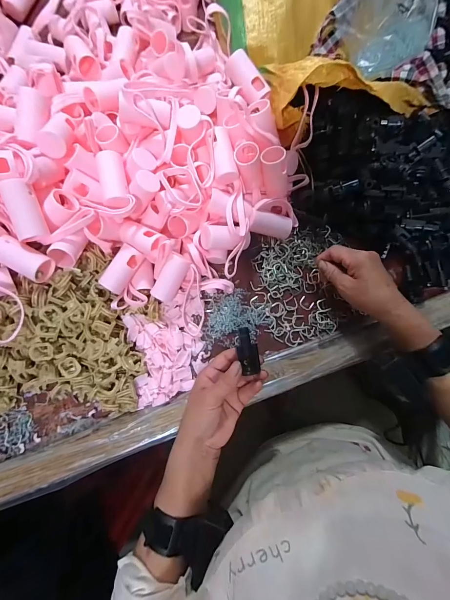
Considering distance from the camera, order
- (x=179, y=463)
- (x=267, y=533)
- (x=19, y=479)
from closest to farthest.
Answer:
(x=267, y=533) → (x=179, y=463) → (x=19, y=479)

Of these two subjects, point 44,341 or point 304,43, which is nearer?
point 44,341

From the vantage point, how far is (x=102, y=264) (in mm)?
379

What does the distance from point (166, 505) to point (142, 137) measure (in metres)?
0.434

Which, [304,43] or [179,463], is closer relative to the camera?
[179,463]

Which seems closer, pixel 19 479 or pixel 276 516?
pixel 276 516

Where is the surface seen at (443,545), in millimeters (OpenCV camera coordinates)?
(150, 168, 196)

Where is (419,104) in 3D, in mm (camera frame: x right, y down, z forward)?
(295, -295, 432)

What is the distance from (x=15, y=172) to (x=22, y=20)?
1.313 feet

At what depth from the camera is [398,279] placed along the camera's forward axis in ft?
1.385

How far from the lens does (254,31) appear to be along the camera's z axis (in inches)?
14.72

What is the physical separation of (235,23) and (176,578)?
66.1 cm

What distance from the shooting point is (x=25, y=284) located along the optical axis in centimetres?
33.6

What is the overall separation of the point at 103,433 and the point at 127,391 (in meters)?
0.061

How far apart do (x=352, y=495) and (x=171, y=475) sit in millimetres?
182

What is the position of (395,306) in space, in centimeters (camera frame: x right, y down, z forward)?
(19.0, 0.7, 32.0)

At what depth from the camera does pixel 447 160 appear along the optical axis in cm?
43.5

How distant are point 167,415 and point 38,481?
0.170 metres

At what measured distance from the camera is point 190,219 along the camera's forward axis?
385 mm

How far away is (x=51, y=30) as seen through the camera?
459mm

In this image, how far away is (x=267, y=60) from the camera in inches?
14.98

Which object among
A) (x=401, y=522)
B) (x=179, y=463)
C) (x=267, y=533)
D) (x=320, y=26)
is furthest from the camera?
(x=320, y=26)

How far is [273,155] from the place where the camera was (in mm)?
358
